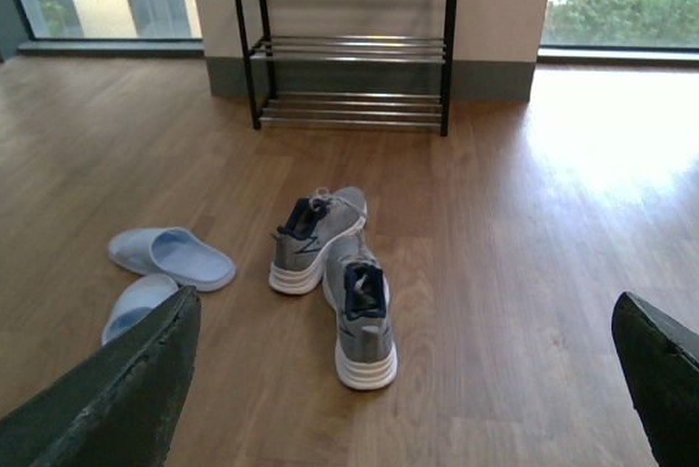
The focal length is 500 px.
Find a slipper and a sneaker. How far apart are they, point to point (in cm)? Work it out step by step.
Slipper: at (170, 252), depth ~ 85.6 cm
Sneaker: at (325, 217), depth ~ 82.7 cm
Difference in the image plane ~ 27.7 cm
Depth difference = 85.6 - 82.7 = 2.9 cm
Distance = sqrt(difference in the image plane**2 + depth difference**2) = sqrt(27.7**2 + 2.9**2) = 27.9 cm
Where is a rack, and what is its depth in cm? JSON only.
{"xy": [284, 108], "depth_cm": 147.4}
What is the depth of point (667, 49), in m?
1.827
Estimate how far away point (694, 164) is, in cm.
118.8
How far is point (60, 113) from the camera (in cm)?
148.0
